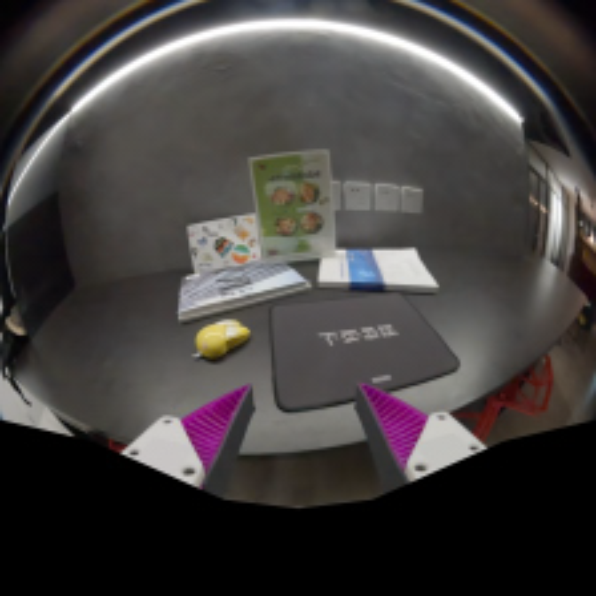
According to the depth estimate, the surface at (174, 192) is 600 mm from the camera.
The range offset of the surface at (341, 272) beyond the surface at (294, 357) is 225 mm.
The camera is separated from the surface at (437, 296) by 491 mm.
